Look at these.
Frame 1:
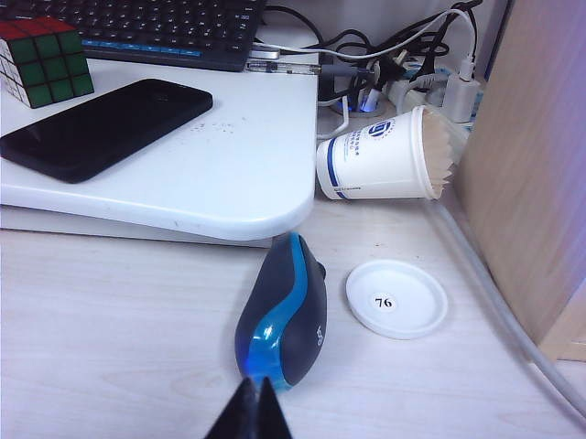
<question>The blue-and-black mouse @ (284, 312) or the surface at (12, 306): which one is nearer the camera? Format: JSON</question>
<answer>{"value": "blue-and-black mouse @ (284, 312)"}</answer>
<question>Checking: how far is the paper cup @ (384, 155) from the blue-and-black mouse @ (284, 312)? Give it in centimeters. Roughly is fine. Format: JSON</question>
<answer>{"value_cm": 16}</answer>
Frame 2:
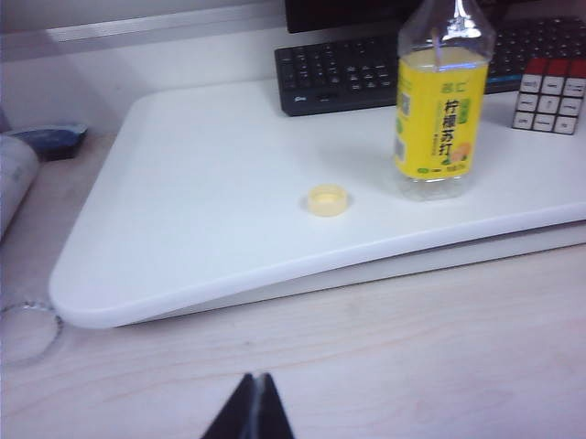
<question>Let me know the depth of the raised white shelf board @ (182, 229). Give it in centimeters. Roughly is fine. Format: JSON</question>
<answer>{"value_cm": 34}</answer>
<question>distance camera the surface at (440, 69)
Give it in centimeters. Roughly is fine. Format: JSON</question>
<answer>{"value_cm": 28}</answer>
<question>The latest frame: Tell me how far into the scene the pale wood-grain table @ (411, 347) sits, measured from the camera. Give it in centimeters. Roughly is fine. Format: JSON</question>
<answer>{"value_cm": 29}</answer>
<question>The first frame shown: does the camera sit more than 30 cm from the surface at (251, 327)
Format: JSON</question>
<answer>{"value": false}</answer>
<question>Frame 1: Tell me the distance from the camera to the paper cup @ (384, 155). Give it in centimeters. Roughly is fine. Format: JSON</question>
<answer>{"value_cm": 32}</answer>
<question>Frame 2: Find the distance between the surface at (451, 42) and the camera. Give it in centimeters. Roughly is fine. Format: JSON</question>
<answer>{"value_cm": 27}</answer>
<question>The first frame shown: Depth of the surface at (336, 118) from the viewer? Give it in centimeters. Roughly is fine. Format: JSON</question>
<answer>{"value_cm": 53}</answer>
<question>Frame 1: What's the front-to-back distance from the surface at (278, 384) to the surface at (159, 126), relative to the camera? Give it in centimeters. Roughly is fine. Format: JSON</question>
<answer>{"value_cm": 12}</answer>
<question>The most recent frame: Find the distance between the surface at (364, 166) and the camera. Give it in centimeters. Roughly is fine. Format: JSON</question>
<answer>{"value_cm": 40}</answer>
